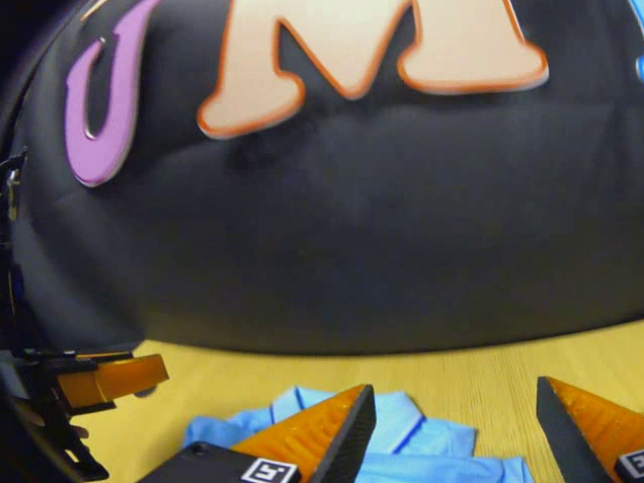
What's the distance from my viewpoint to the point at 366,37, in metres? Roughly 0.263 metres from the viewpoint.
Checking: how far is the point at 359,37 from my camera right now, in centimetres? About 26.4 centimetres.
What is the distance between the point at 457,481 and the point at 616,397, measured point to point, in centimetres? Roughly 18.5 centimetres in a straight line.
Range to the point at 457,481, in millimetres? About 175 millimetres from the camera.
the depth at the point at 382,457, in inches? About 9.0 inches.
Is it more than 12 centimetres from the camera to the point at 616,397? Yep
